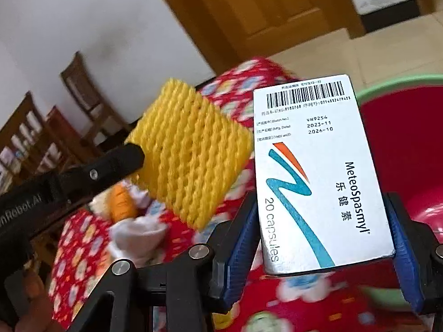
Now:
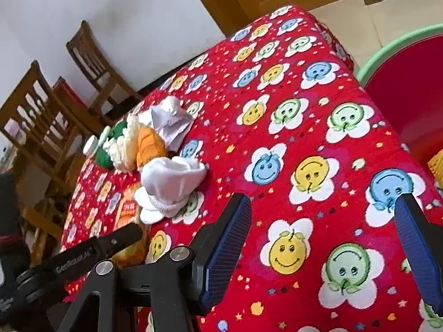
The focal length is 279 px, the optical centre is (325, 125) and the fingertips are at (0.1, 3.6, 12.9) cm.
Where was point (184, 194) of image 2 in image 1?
[147, 251]
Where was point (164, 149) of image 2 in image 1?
[133, 206]
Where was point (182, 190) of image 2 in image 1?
[145, 247]
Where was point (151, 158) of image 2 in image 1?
[123, 213]
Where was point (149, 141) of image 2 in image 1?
[121, 198]
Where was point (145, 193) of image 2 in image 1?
[115, 247]
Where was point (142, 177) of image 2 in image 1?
[112, 233]
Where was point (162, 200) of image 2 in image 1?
[128, 254]
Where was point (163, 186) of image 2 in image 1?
[128, 244]
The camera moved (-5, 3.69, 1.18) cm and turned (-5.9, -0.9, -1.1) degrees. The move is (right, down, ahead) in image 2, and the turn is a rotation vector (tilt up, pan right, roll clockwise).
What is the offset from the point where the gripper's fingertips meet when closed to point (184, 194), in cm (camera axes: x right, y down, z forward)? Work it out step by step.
Match in image 1: (147, 251)
Lens distortion: too large to triangulate
Estimated depth ~ 20.9 cm
Right of the camera ~ -12.0 cm
Down from the camera ~ 5.8 cm
Offset = (right, down, depth) - fingertips = (-12.0, 5.8, 20.9) - (0.1, 3.6, 12.9) = (-12.1, 2.2, 8.0) cm
Would the fingertips close on that exact spot? no
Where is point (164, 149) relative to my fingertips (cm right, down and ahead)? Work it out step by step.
Match in image 1: (133, 206)
Lens distortion: too large to triangulate
Estimated depth ~ 26.2 cm
Right of the camera ~ -17.3 cm
Down from the camera ~ 2.5 cm
Offset = (right, down, depth) - fingertips = (-17.3, 2.5, 26.2) - (0.1, 3.6, 12.9) = (-17.4, -1.1, 13.3) cm
Would the fingertips close on that exact spot? no
